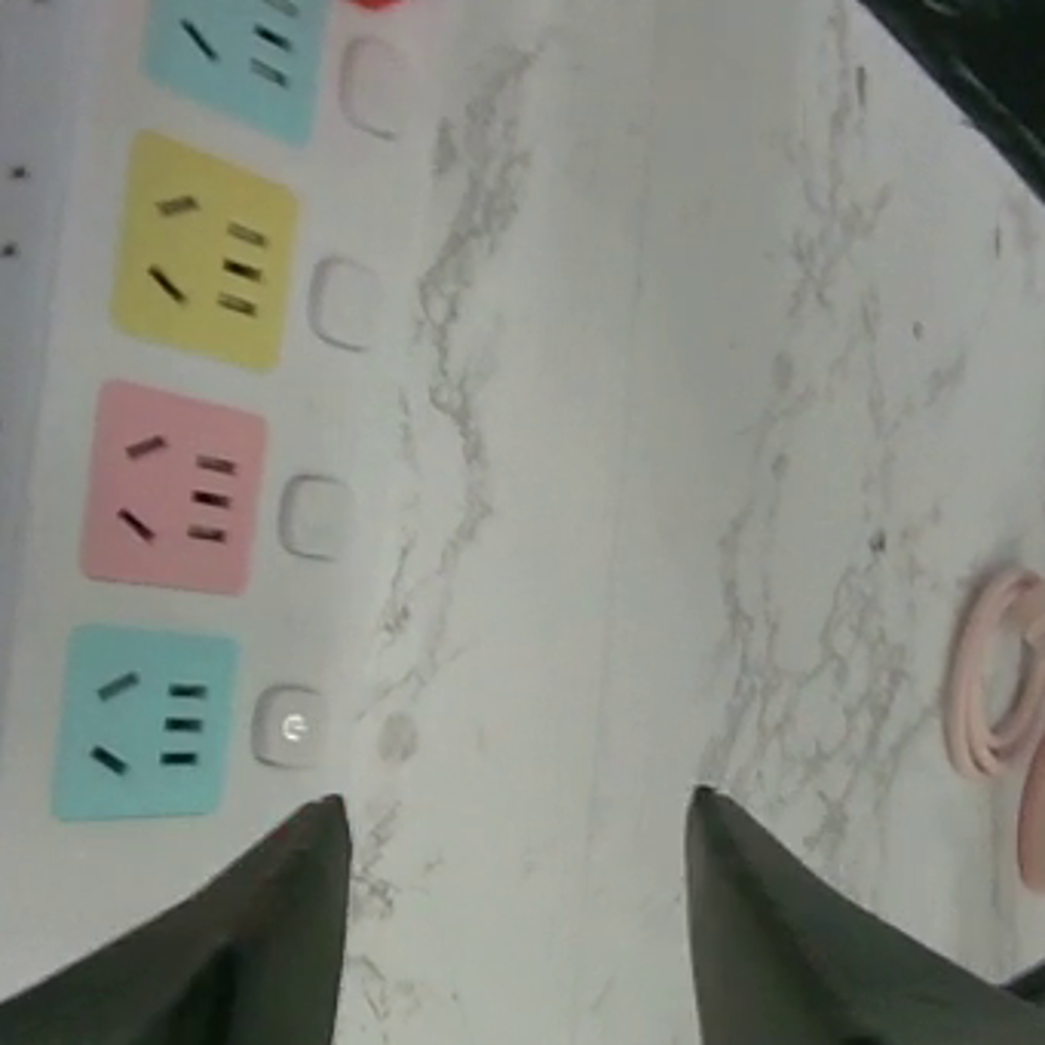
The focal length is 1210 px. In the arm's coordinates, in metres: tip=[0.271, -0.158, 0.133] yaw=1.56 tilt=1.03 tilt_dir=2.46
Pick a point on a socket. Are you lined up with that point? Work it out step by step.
Socket: pixel (179, 461)
Going straight down, the gripper lands at: (132, 726)
Gap right in the picture ≈ 0.010 m
Gap up in the picture ≈ 0.047 m
Picture right, in the arm's axes = (cos(yaw), sin(yaw)) = (cos(1.56), sin(1.56)) = (0.011, 1.000)
Picture up, in the arm's axes = (-sin(yaw), cos(yaw)) = (-1.000, 0.011)
Move = gap right × picture right + gap up × picture up = 0.010 × (0.011, 1.000) + 0.047 × (-1.000, 0.011) = (-0.047, 0.011) m
Target = tip + move = (0.271, -0.158) + (-0.047, 0.011) = (0.224, -0.147) m
Distance to move = √((-0.047)² + 0.011²) = 0.048 m
Lined up (within 0.02 m)? 0.048 ≥ 0.02, so no
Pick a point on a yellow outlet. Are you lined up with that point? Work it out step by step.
Yellow outlet: pixel (212, 231)
Going straight down, the gripper lands at: (132, 726)
Gap right in the picture ≈ 0.018 m
Gap up in the picture ≈ 0.087 m
Picture right, in the arm's axes = (cos(yaw), sin(yaw)) = (cos(1.56), sin(1.56)) = (0.011, 1.000)
Picture up, in the arm's axes = (-sin(yaw), cos(yaw)) = (-1.000, 0.011)
Move = gap right × picture right + gap up × picture up = 0.018 × (0.011, 1.000) + 0.087 × (-1.000, 0.011) = (-0.087, 0.019) m
Target = tip + move = (0.271, -0.158) + (-0.087, 0.019) = (0.184, -0.139) m
Distance to move = √((-0.087)² + 0.019²) = 0.089 m
Lined up (within 0.02 m)? 0.089 ≥ 0.02, so no
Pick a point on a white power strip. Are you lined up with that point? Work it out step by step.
White power strip: pixel (212, 133)
Going straight down, the gripper lands at: (132, 726)
Gap right in the picture ≈ 0.018 m
Gap up in the picture ≈ 0.103 m
Picture right, in the arm's axes = (cos(yaw), sin(yaw)) = (cos(1.56), sin(1.56)) = (0.011, 1.000)
Picture up, in the arm's axes = (-sin(yaw), cos(yaw)) = (-1.000, 0.011)
Move = gap right × picture right + gap up × picture up = 0.018 × (0.011, 1.000) + 0.103 × (-1.000, 0.011) = (-0.103, 0.019) m
Target = tip + move = (0.271, -0.158) + (-0.103, 0.019) = (0.168, -0.139) m
Distance to move = √((-0.103)² + 0.019²) = 0.105 m
Lined up (within 0.02 m)? 0.105 ≥ 0.02, so no
